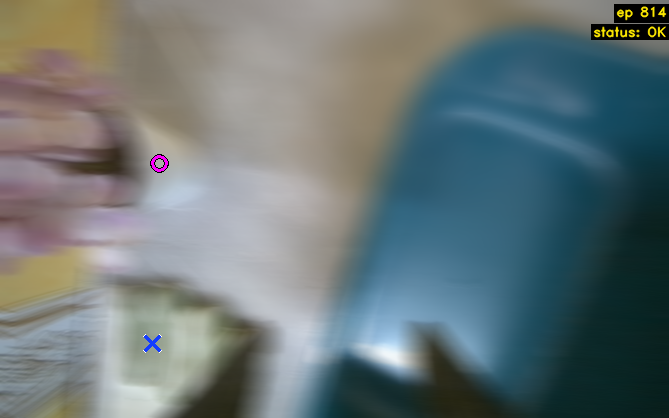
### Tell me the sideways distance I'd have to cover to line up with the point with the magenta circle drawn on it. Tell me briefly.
11.0 cm left or so.

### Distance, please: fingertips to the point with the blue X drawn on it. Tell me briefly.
Estimated at 20.0 cm.

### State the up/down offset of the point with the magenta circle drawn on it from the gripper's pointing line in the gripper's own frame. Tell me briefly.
Just 4.3 cm up.

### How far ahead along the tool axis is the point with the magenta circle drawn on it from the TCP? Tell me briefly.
About 7.8 cm along the axis.

